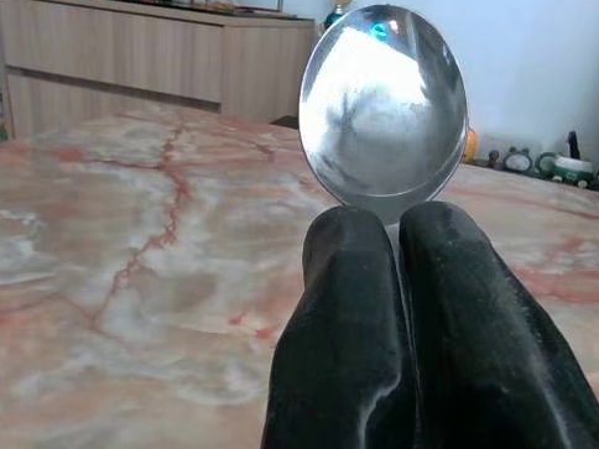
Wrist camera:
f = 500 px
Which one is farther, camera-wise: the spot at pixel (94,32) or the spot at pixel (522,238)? the spot at pixel (94,32)
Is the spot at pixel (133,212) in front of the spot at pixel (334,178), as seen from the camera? no
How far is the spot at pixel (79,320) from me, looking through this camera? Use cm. roughly 32.9cm
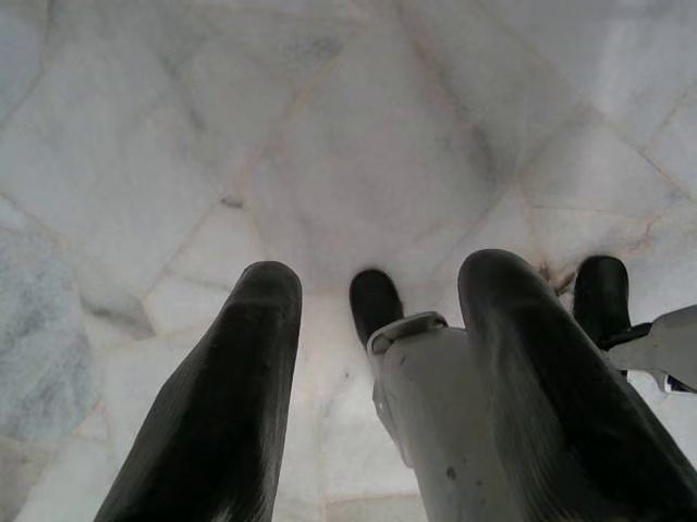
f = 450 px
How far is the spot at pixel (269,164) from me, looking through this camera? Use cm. roughly 63.6cm
